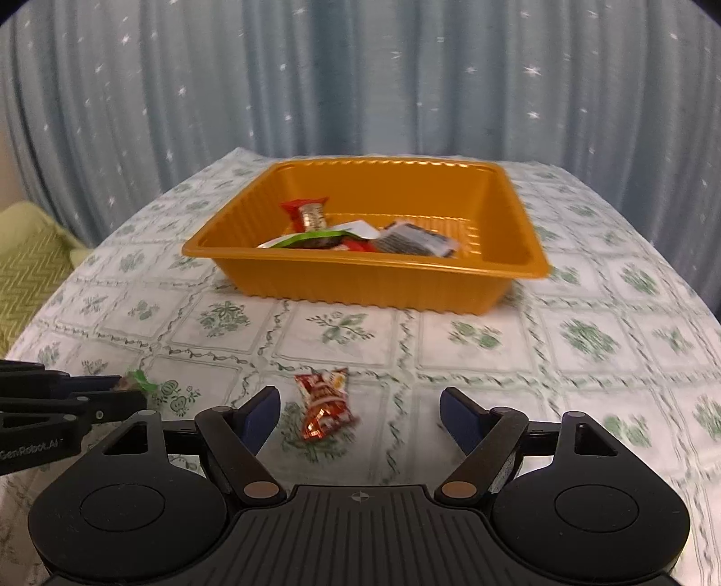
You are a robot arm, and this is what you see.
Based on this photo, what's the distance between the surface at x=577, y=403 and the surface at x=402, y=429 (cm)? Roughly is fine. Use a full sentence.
The real-world distance between the surface at x=577, y=403 and the surface at x=402, y=429 is approximately 12 centimetres.
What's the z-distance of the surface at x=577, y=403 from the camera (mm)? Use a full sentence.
In camera coordinates, the surface at x=577, y=403 has a depth of 182 millimetres.
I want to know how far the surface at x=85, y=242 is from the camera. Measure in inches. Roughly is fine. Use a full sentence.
Measured from the camera, the surface at x=85, y=242 is 37 inches away.
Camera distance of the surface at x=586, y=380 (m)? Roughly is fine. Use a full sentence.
From the lens, the surface at x=586, y=380 is about 0.19 metres away.
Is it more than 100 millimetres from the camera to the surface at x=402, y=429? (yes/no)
Yes
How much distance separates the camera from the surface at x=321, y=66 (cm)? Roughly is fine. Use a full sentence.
The range from the camera to the surface at x=321, y=66 is 62 centimetres.
